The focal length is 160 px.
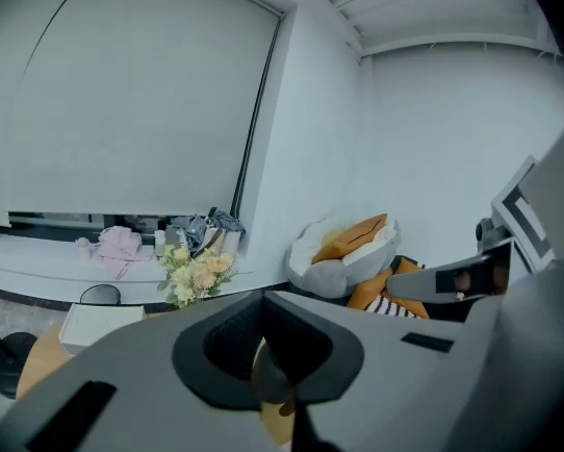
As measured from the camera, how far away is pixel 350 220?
1.28 meters

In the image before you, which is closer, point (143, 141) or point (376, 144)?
point (143, 141)

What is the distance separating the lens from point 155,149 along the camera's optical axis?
0.68 metres

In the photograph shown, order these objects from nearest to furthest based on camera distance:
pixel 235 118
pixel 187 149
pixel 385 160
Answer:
pixel 187 149 < pixel 235 118 < pixel 385 160

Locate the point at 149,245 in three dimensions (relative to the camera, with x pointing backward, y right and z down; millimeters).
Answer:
(-848, -890, 143)

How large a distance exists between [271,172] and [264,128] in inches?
11.97

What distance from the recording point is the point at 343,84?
44.08 inches

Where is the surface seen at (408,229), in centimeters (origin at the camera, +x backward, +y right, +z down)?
(-113.1, 104.0, 4.1)

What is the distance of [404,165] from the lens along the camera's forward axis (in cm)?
112.5

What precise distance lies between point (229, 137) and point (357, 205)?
1263 millimetres

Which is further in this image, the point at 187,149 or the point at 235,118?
the point at 235,118

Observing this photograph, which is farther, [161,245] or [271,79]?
[271,79]

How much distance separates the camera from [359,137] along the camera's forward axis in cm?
137.8

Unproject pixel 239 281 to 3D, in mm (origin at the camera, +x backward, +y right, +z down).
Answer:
(-1085, -300, 409)

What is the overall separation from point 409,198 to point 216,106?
1.60 metres

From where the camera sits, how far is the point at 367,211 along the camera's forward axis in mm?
1377

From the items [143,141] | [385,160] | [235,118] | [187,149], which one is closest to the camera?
[143,141]

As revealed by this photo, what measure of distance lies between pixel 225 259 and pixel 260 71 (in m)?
1.35

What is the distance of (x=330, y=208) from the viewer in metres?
1.44

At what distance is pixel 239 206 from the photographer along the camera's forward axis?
3.754 ft

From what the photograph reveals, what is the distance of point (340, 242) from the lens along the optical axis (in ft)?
2.75

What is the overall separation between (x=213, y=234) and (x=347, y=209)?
4.122ft

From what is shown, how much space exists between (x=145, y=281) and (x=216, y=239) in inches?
19.15
